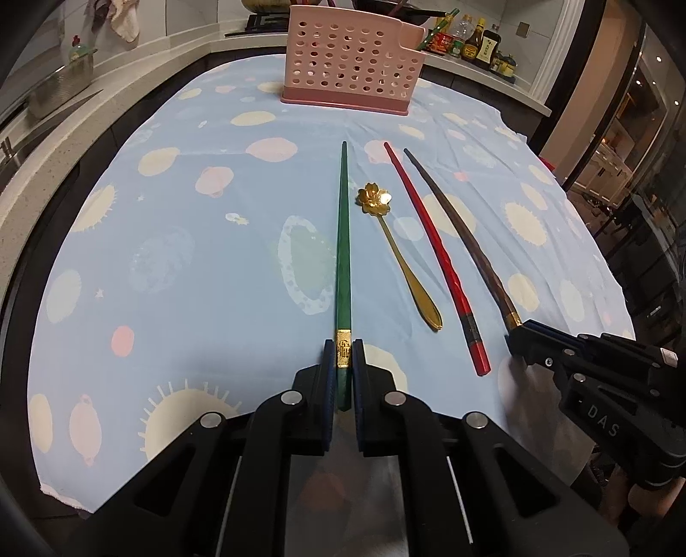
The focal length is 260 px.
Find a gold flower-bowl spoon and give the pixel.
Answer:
(394,253)

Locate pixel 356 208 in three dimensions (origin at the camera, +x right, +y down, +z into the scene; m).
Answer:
(0.009, -0.052, 0.194)

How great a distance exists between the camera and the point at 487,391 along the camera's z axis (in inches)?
5.18

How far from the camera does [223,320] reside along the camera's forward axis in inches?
5.23

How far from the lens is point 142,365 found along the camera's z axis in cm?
10.9

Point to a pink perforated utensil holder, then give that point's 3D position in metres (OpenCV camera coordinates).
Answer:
(351,64), at (0.010, -0.272, 0.255)

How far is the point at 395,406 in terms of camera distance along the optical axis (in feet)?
0.244

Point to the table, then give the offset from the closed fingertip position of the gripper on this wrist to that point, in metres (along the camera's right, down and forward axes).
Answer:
(172, 266), offset (-0.111, -0.042, 0.014)

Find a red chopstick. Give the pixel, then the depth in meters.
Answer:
(439, 249), 0.181 meters

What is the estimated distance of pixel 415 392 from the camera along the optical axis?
127 mm

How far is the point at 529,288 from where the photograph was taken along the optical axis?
7.16 inches

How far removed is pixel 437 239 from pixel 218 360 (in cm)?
16.5

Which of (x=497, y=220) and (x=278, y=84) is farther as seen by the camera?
(x=278, y=84)

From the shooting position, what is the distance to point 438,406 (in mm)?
124

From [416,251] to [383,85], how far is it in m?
0.265

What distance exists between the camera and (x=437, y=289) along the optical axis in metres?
0.165

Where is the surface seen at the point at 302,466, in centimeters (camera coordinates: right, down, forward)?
(-1.9, 8.9, 9.9)

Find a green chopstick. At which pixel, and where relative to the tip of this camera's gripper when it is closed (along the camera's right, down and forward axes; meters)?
[343, 240], offset (0.000, -0.060, 0.043)

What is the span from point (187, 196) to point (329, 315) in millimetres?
149

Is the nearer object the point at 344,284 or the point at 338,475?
the point at 338,475

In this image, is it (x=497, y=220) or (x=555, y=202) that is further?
(x=555, y=202)

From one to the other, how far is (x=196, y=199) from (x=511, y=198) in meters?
0.323
